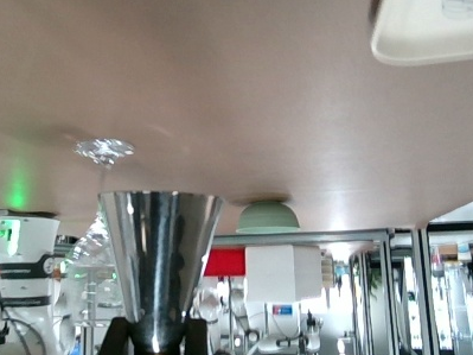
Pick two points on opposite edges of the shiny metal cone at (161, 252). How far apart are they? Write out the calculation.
True span ≈ 4.6 cm
Edge pixels: (161, 192), (161, 352)
Span in pixels = 352 - 192 = 160 px
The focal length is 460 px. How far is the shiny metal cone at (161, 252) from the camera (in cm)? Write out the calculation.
Distance from the camera = focal length · true span / span in pixels = 460 · 4.6 / 160 = 13.2 cm
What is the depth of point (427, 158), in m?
0.604
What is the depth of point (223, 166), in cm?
63.2
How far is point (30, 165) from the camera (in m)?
0.606
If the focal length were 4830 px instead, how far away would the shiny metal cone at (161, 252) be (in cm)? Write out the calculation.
Distance from the camera = focal length · true span / span in pixels = 4830 · 4.6 / 160 = 138.9 cm
